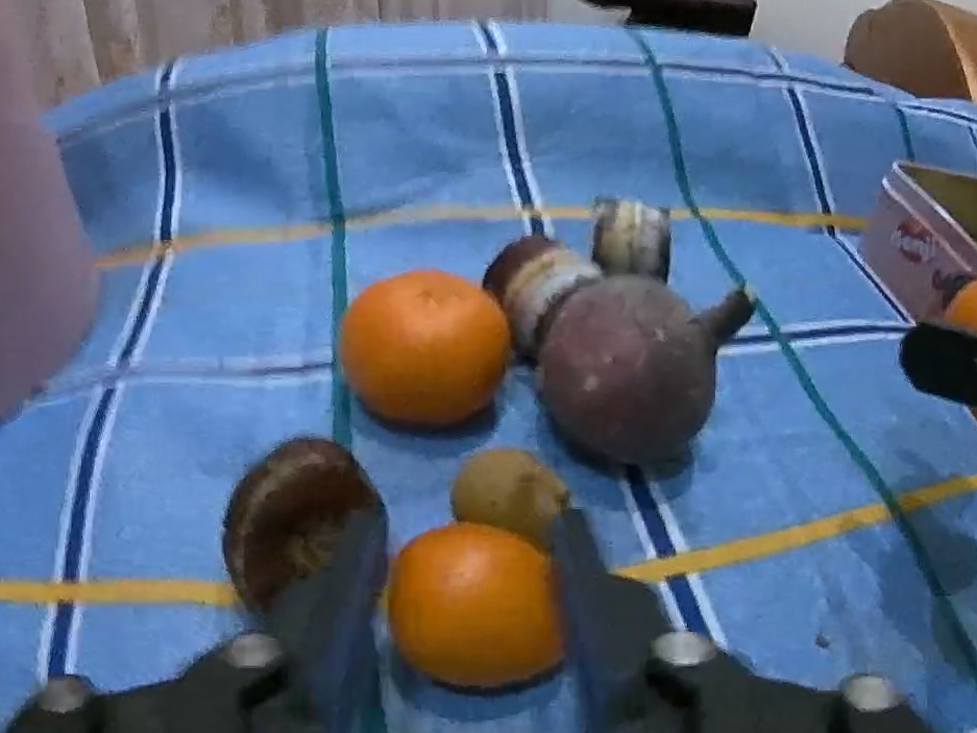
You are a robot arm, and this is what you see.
Please work out how wide the small orange at 420,340 is. Answer in a sentence.
=> The physical width of the small orange at 420,340 comes out to 4.6 cm.
Need the farther of the dark brown fruit at 287,510 and the small orange at 420,340 from the camera. Answer in a sentence.
=> Out of the dark brown fruit at 287,510 and the small orange at 420,340, the one further from the camera is the small orange.
